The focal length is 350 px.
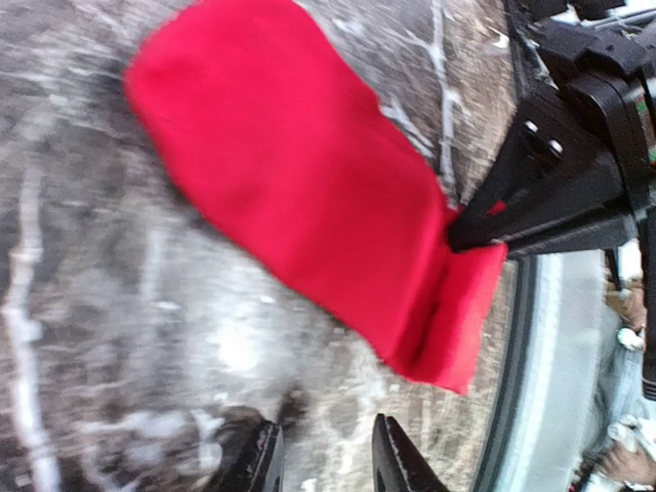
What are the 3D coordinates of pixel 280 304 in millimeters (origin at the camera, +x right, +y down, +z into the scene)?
(-12, 17, 102)

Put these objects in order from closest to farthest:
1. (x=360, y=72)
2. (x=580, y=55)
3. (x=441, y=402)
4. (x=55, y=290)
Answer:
(x=55, y=290), (x=580, y=55), (x=360, y=72), (x=441, y=402)

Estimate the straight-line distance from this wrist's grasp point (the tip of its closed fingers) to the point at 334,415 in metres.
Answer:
0.022

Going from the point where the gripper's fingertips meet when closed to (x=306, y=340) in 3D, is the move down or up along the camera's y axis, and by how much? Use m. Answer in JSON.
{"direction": "up", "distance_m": 0.023}

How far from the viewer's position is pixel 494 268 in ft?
0.440

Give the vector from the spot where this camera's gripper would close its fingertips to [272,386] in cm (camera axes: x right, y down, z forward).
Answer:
(-1.6, -1.1, 0.7)

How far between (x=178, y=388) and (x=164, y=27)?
0.319 feet

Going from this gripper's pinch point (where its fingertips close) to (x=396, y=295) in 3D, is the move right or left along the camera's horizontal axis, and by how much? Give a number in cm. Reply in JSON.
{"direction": "right", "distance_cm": 2.5}

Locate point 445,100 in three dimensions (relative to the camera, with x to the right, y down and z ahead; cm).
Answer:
(6.9, -8.0, 17.3)

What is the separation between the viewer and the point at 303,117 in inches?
4.02

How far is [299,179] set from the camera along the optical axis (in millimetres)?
99

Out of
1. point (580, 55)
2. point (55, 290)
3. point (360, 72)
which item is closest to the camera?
point (55, 290)

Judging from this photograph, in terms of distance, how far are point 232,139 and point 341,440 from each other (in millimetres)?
105

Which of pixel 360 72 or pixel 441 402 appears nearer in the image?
pixel 360 72

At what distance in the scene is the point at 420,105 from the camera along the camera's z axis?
156mm

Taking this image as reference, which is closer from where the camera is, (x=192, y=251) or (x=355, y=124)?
(x=192, y=251)

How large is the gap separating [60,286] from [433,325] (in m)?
0.123

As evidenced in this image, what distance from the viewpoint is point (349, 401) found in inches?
4.54

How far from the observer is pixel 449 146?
0.556 feet

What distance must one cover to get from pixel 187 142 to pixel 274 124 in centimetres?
2.6

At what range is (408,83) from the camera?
15.2cm

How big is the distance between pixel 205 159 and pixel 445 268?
0.104 m

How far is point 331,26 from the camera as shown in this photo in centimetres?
12.4

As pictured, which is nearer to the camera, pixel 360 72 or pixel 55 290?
pixel 55 290

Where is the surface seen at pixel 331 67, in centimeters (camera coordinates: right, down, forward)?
(0.4, -6.3, 11.3)

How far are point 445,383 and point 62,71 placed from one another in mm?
154

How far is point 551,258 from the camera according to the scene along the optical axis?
26.7cm
